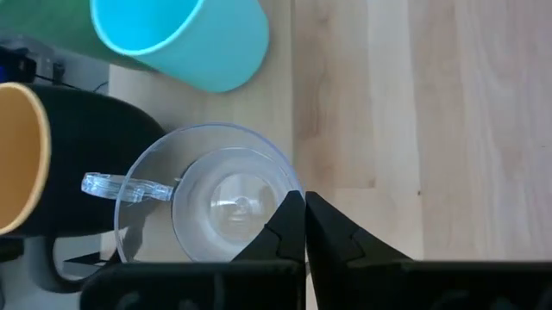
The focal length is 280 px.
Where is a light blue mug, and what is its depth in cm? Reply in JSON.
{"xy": [198, 38], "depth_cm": 14.8}
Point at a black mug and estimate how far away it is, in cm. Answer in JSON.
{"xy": [75, 133], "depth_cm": 16.0}
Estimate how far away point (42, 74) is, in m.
1.731
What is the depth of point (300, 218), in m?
0.081
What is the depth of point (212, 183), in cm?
15.0
